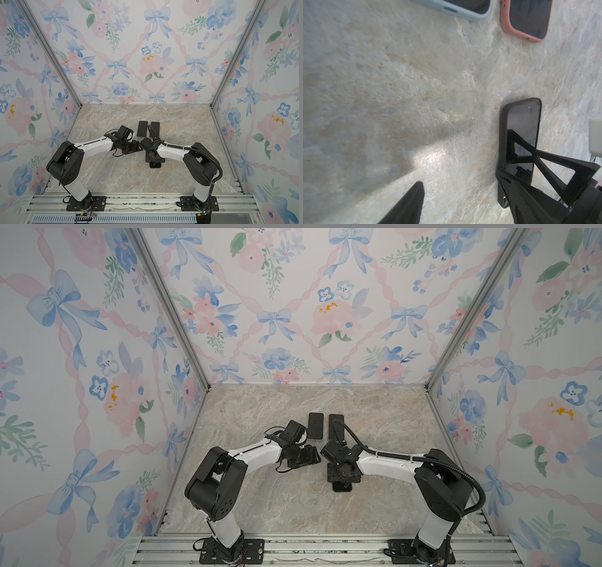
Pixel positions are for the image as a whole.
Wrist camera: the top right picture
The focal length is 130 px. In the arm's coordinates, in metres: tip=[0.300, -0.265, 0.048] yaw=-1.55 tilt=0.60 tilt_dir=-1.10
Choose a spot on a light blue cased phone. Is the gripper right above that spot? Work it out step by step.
Light blue cased phone: pixel (455, 8)
Where the gripper would land: (445, 163)
Gap right in the image ≈ 0.007 m
Gap up in the image ≈ 0.121 m
Image right, in the arm's axes = (cos(yaw), sin(yaw)) = (cos(-1.55), sin(-1.55)) = (0.021, -1.000)
Image up, in the arm's axes = (-sin(yaw), cos(yaw)) = (1.000, 0.021)
Move = gap right × image right + gap up × image up = 0.007 × (0.021, -1.000) + 0.121 × (1.000, 0.021) = (0.121, -0.004) m
Goal = tip + move = (0.300, -0.265) + (0.121, -0.004) = (0.421, -0.269) m
Distance to move = √(0.121² + (-0.004)²) = 0.121 m
Lined up (within 0.02 m)? 0.121 ≥ 0.02, so no
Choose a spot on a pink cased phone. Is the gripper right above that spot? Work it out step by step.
Pink cased phone: pixel (527, 17)
Where the gripper would land: (445, 163)
Gap right in the image ≈ 0.092 m
Gap up in the image ≈ 0.136 m
Image right, in the arm's axes = (cos(yaw), sin(yaw)) = (cos(-1.55), sin(-1.55)) = (0.021, -1.000)
Image up, in the arm's axes = (-sin(yaw), cos(yaw)) = (1.000, 0.021)
Move = gap right × image right + gap up × image up = 0.092 × (0.021, -1.000) + 0.136 × (1.000, 0.021) = (0.138, -0.089) m
Goal = tip + move = (0.300, -0.265) + (0.138, -0.089) = (0.438, -0.354) m
Distance to move = √(0.138² + (-0.089)²) = 0.164 m
Lined up (within 0.02 m)? 0.164 ≥ 0.02, so no
